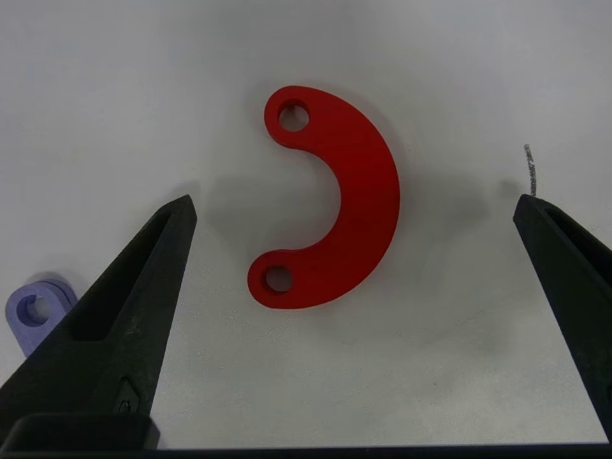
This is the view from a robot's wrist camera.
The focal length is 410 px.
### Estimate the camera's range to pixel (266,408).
13.8 cm.

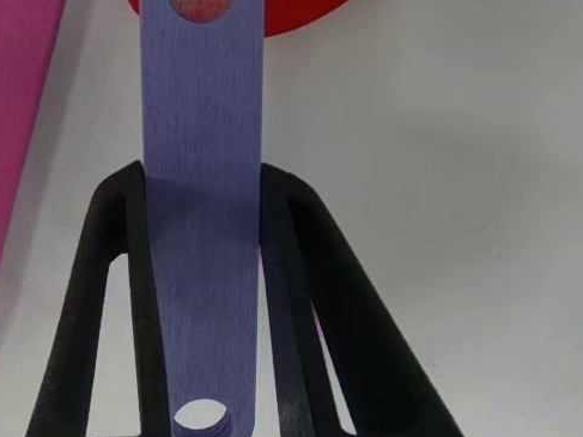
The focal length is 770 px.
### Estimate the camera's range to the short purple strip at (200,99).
11.2 cm.

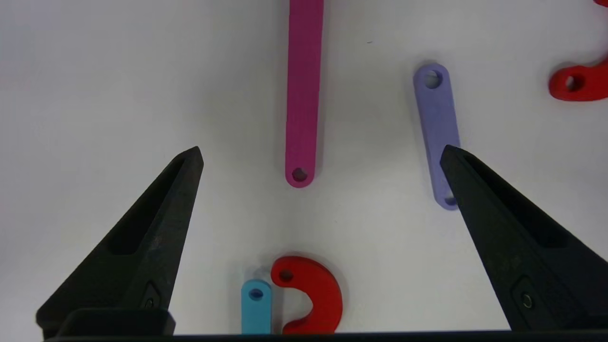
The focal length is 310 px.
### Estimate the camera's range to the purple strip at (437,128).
17.4 cm.

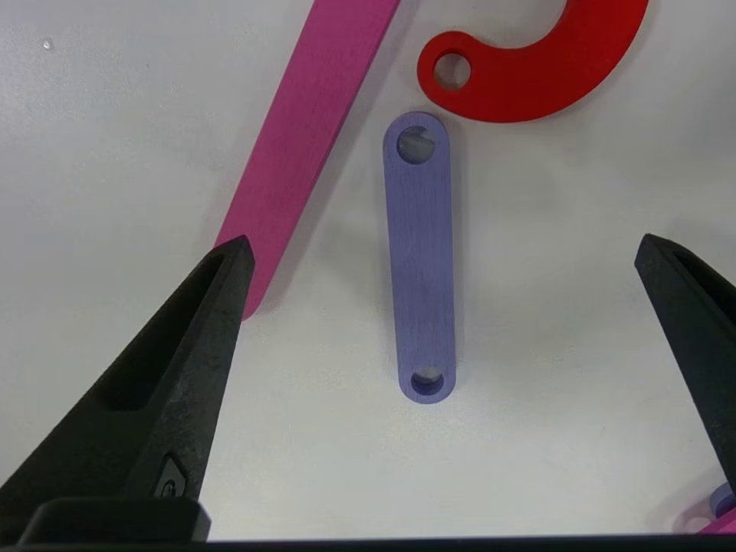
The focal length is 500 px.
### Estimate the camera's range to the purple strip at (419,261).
14.2 cm.

